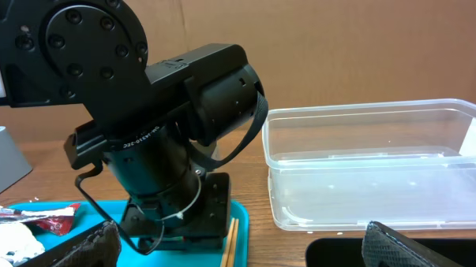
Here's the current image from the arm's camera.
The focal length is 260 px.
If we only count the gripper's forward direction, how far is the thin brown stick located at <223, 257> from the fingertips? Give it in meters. 0.143 meters
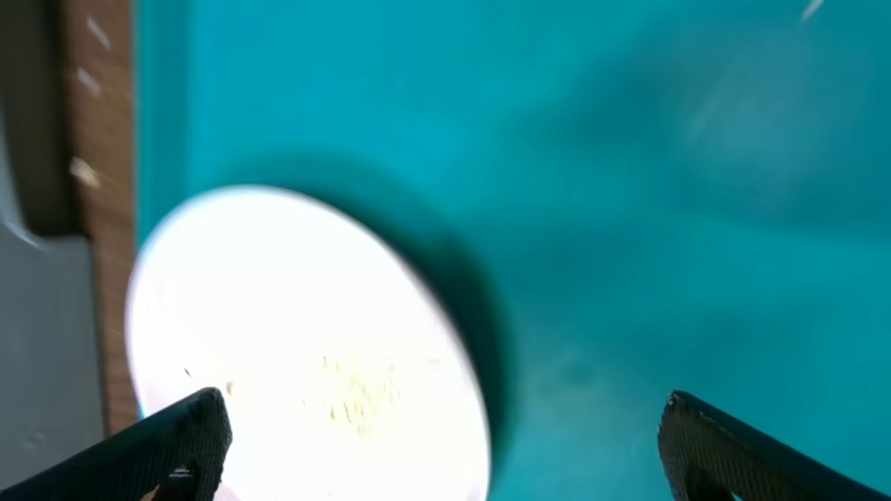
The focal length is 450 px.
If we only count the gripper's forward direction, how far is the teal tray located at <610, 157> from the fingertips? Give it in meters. 0.073 meters
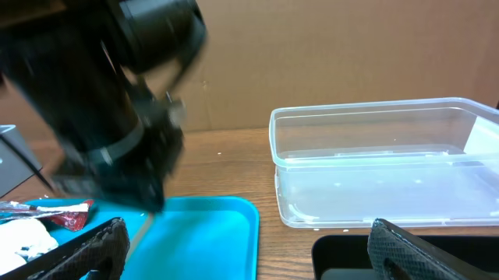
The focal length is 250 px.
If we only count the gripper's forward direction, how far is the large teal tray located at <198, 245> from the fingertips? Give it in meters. 0.165 meters
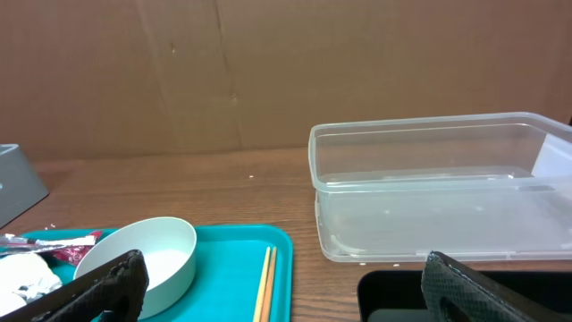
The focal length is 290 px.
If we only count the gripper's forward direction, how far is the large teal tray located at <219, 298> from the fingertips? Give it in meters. 0.144 meters
